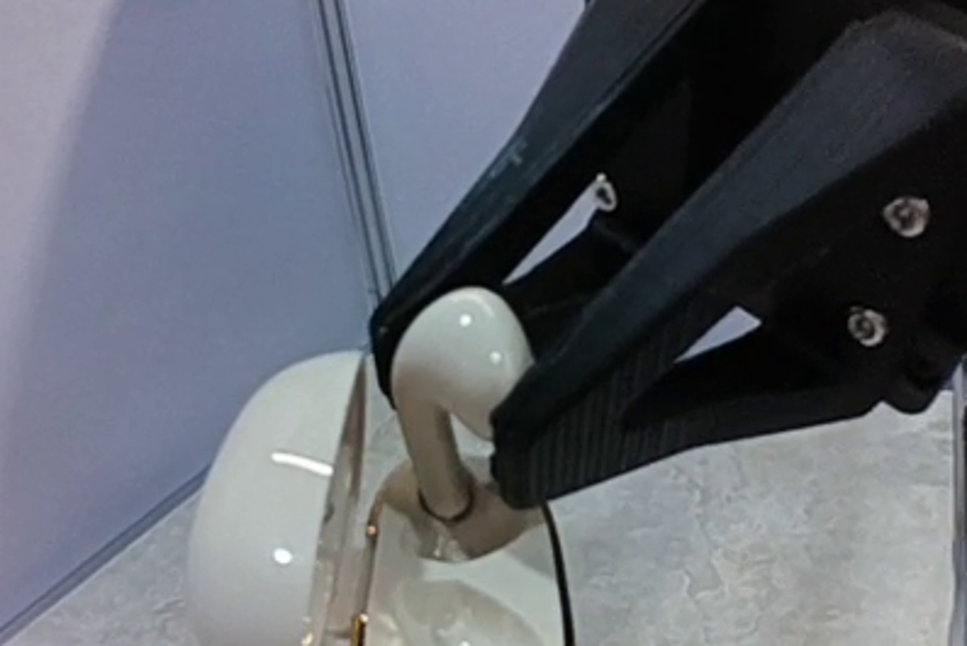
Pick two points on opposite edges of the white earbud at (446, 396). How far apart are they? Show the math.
Physical span ≈ 2.3 cm
Edges: (414, 472), (492, 293)
Span in the image = √((492 − 414)² + (472 − 293)²) = 195 px
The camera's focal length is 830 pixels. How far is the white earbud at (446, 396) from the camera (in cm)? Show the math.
Depth = focal length × physical span ÷ span in the image = 830 × 2.3 ÷ 195 = 9.8 cm
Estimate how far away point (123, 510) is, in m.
0.783
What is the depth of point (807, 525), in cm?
62.0
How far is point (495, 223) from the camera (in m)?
0.103
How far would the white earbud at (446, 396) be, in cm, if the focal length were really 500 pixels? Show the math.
Depth = focal length × physical span ÷ span in the image = 500 × 2.3 ÷ 195 = 5.9 cm
